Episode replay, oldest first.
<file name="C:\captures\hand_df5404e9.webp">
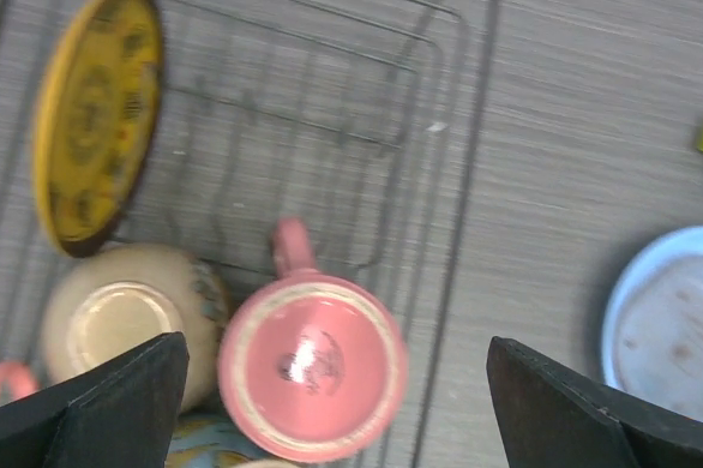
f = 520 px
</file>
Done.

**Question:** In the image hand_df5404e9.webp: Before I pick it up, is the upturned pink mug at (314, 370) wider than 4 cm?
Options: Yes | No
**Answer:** Yes

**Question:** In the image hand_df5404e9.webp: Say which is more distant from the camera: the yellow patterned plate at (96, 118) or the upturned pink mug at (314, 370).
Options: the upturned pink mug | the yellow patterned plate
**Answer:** the yellow patterned plate

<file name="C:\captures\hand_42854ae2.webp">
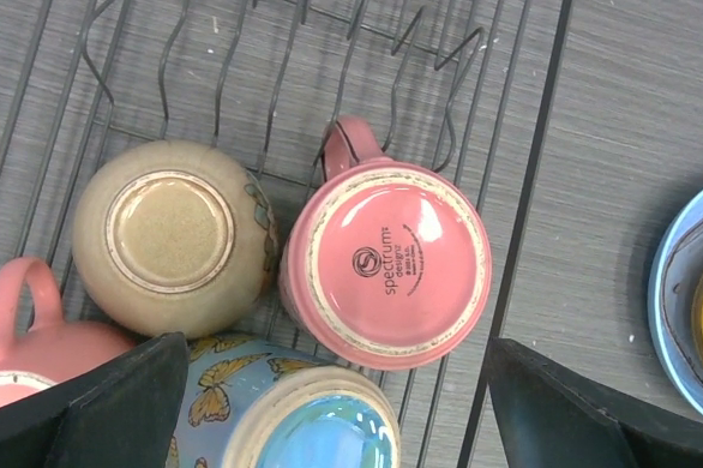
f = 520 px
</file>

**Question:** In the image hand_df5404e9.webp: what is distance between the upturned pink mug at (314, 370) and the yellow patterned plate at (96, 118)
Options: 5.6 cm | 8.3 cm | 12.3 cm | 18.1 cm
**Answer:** 18.1 cm

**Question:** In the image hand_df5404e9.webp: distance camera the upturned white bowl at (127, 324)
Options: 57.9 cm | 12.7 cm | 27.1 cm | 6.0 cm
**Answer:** 27.1 cm

